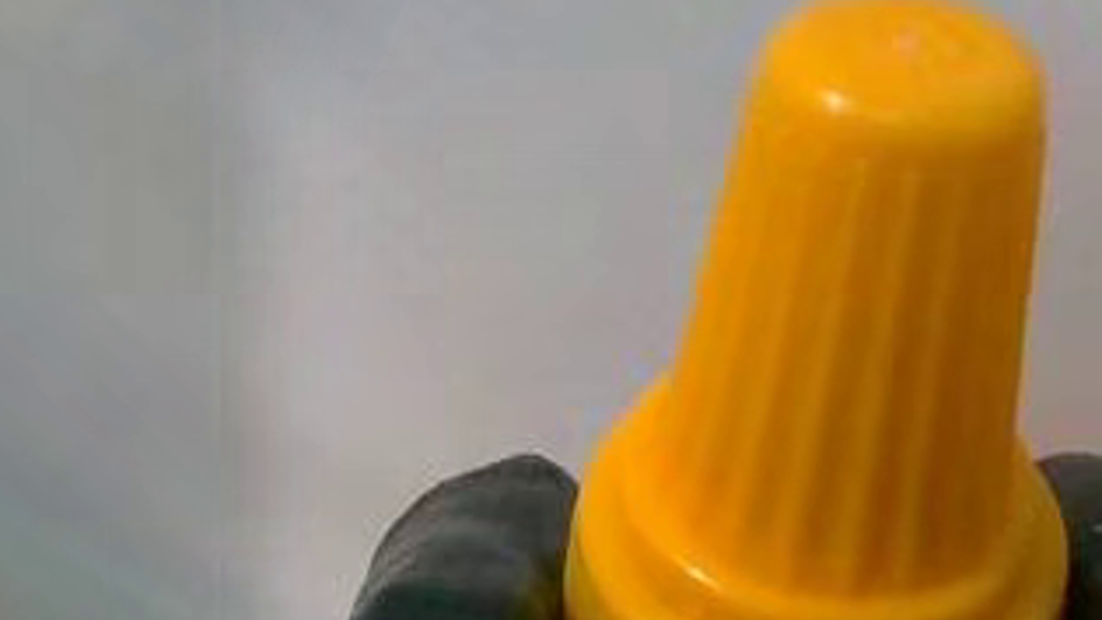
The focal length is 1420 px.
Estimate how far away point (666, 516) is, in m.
0.07
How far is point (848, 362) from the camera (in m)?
0.06
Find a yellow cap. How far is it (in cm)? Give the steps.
Pixel: (820, 534)
Edge pixels: (613, 433), (1046, 495)
Apparent size = √((1046 − 613)² + (495 − 433)²) = 437 px
True size ≈ 2.3 cm
Distance from the camera = focal length × true size ÷ apparent size = 1420 × 2.3 ÷ 437 = 7.5 cm
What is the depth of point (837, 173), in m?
0.06
